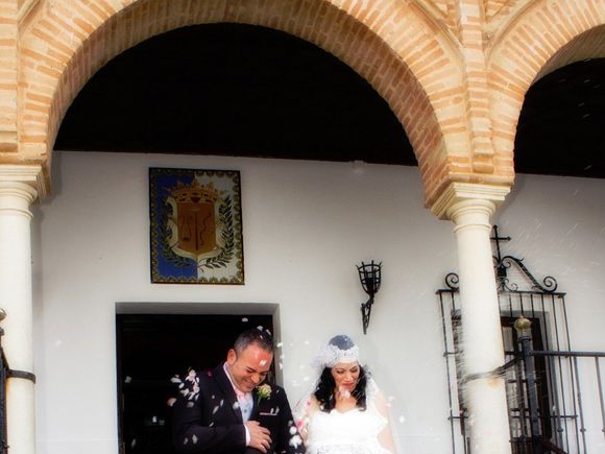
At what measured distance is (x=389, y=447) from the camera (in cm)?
714

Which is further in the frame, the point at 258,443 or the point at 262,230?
the point at 262,230

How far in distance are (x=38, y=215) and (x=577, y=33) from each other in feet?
15.4

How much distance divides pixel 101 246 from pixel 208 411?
3.47m

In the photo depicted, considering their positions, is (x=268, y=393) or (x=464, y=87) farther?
(x=464, y=87)

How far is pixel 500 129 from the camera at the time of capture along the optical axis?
8.46m

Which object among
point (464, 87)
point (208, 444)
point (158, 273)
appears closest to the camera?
point (208, 444)

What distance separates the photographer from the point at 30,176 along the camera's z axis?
7429mm

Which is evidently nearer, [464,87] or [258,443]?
[258,443]

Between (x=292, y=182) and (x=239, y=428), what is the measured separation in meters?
4.24

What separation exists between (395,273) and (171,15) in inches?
136

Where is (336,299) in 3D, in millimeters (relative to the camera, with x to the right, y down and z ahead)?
(301, 639, 10294)

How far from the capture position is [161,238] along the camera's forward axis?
1005cm

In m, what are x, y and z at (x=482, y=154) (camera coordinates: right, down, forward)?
(1.29, -0.52, 8.32)

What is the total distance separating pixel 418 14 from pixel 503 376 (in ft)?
8.87

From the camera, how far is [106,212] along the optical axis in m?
10.0

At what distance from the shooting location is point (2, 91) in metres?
7.54

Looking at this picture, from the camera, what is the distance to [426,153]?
866 centimetres

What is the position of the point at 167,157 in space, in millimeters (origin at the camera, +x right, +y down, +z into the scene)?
(-1208, -625, 10363)

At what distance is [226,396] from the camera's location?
6.83 metres

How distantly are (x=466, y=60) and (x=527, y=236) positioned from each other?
318 centimetres

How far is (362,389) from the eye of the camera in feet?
23.9

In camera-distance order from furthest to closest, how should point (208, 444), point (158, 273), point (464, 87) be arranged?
point (158, 273) > point (464, 87) > point (208, 444)
